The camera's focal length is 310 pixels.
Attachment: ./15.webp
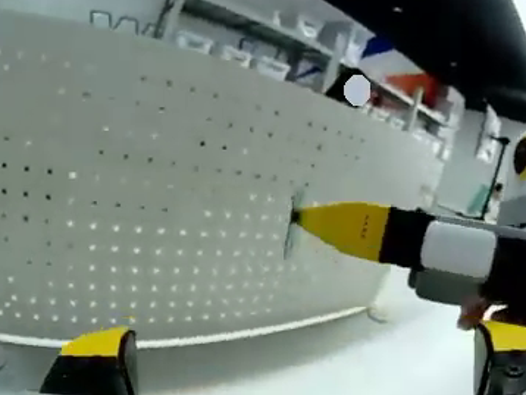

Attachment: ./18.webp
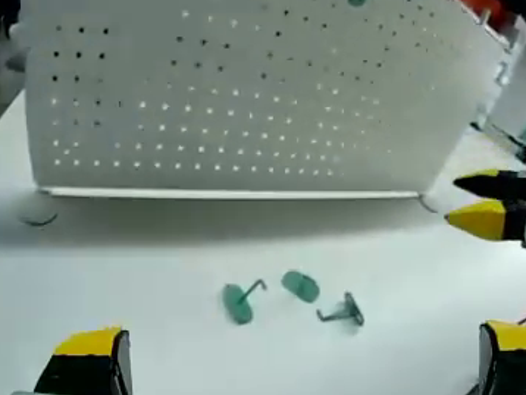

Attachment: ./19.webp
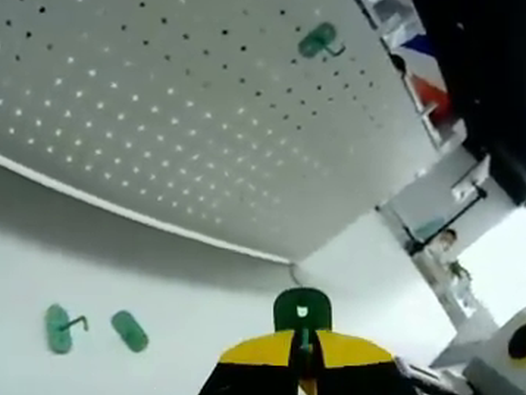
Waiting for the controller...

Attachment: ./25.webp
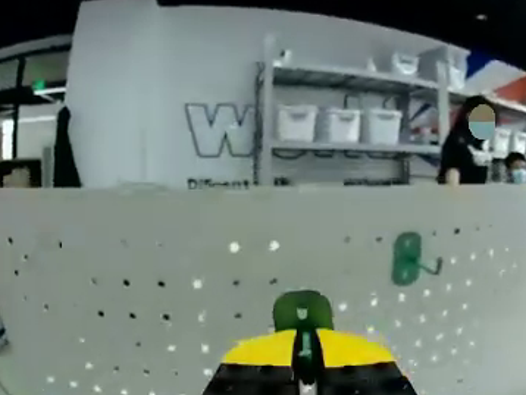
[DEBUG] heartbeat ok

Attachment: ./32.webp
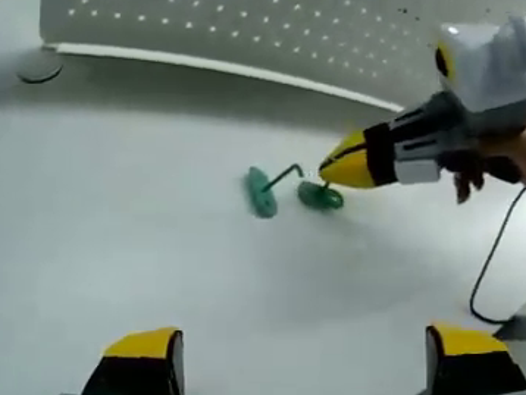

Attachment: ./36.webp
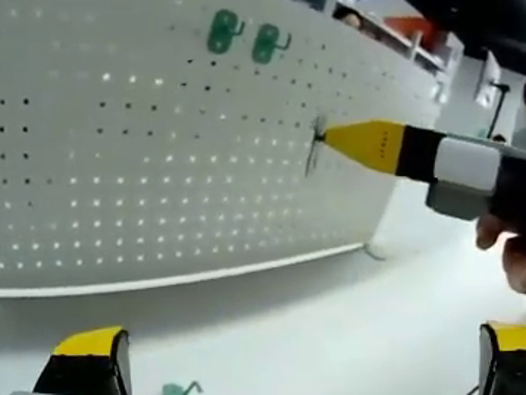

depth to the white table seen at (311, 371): 32.6 cm
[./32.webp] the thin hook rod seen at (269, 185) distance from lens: 25.8 cm
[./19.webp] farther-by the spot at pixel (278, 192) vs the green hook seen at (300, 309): 33.9 cm
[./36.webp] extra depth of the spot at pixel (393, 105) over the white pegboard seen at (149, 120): 17.1 cm
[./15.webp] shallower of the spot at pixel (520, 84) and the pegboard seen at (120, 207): the pegboard seen at (120, 207)
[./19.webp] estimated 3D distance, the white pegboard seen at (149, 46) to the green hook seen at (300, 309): 24.8 cm
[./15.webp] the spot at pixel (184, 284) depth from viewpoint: 37.4 cm
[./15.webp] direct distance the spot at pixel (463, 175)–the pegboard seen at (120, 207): 531.4 cm
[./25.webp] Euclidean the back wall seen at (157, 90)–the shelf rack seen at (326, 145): 147.0 cm
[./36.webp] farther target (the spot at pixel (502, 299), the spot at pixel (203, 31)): the spot at pixel (502, 299)
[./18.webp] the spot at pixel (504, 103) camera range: 370.3 cm
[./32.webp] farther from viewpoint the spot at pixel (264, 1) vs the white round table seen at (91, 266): the spot at pixel (264, 1)
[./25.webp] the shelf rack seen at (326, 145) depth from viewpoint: 219.0 cm
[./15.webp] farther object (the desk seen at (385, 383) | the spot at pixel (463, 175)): the spot at pixel (463, 175)
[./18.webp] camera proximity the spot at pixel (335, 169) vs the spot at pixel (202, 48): the spot at pixel (202, 48)
